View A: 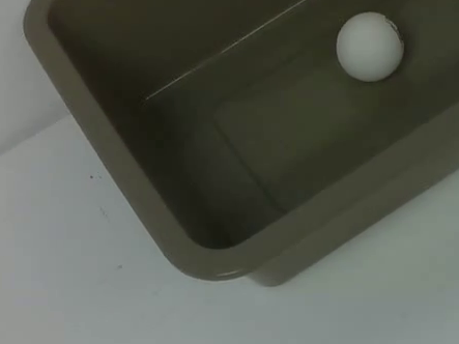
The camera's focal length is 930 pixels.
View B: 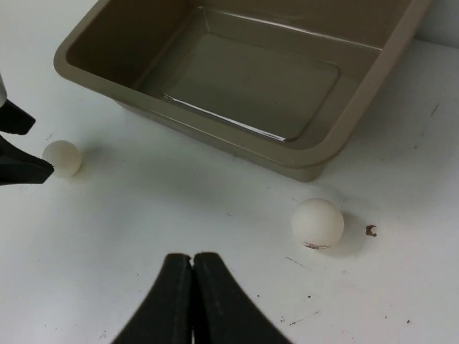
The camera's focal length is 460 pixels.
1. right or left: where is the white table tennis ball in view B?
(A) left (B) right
B
